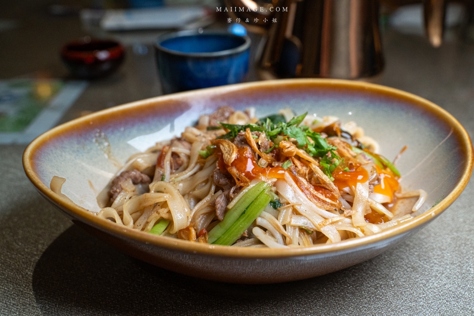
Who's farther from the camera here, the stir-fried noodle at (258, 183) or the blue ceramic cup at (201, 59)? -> the blue ceramic cup
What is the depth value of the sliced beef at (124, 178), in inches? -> 13 in
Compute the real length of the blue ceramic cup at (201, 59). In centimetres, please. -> 7 cm
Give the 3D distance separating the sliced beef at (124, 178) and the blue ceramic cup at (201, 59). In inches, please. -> 5 in
